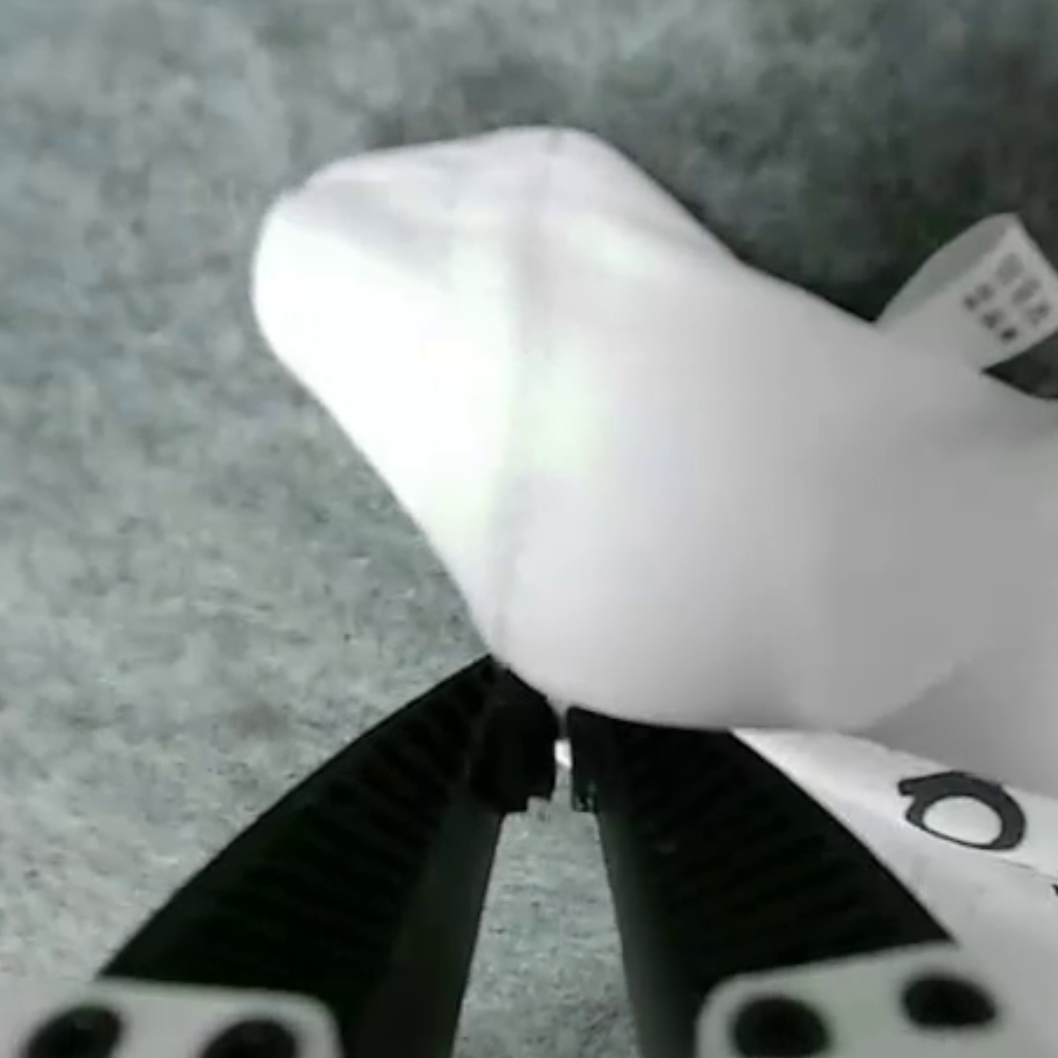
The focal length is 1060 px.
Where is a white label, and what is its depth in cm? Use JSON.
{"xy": [988, 296], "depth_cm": 9.7}
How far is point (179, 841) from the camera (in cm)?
17.2
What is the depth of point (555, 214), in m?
0.09
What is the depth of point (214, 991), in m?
0.08
